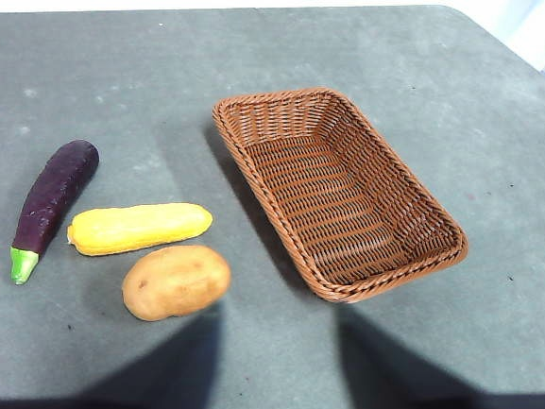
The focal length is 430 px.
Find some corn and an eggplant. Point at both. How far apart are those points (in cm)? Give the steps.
Corn: pixel (141, 229), depth ≈ 40.4 cm
Eggplant: pixel (54, 195), depth ≈ 40.6 cm
Gap across the image ≈ 8.8 cm
Depth gap = 40.6 - 40.4 = 0.2 cm
Total distance = sqrt(gap across the image^2 + depth gap^2) = sqrt(8.8^2 + 0.2^2) = 8.8 cm
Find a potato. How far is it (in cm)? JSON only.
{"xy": [177, 281], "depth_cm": 35.6}
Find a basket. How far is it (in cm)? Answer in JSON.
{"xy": [339, 195], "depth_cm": 52.8}
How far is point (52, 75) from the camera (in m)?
0.563
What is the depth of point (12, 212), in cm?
42.4
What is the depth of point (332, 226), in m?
0.493
